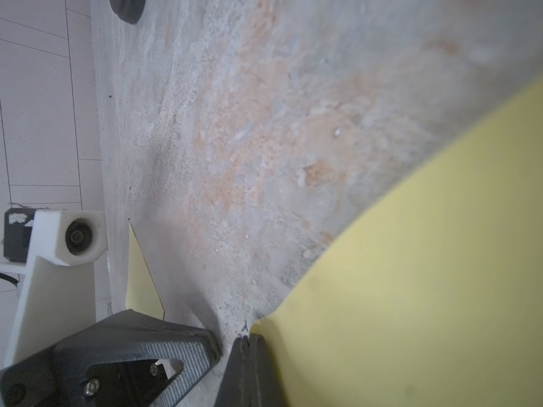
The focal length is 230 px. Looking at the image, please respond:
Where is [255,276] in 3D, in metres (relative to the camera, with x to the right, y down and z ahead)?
(-0.007, 0.030, 0.097)

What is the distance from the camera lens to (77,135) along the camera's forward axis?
521 mm

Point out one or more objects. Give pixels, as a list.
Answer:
- paper (442, 264)

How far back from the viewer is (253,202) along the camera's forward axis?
9.7 centimetres

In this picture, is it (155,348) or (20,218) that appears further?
(20,218)

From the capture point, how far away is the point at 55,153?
494 mm

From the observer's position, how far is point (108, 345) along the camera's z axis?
109mm

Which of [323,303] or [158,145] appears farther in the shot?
[158,145]

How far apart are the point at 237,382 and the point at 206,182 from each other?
3.52 inches

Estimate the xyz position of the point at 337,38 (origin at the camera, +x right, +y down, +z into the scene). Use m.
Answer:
(0.018, -0.042, 0.067)

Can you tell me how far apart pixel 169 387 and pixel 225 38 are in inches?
6.74

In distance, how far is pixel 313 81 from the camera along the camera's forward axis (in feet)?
0.24

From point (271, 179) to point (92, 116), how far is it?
2.199 ft

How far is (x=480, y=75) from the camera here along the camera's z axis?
0.157 ft

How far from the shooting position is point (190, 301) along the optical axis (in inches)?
5.87

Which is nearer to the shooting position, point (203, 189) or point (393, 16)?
point (393, 16)

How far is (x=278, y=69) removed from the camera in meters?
0.08
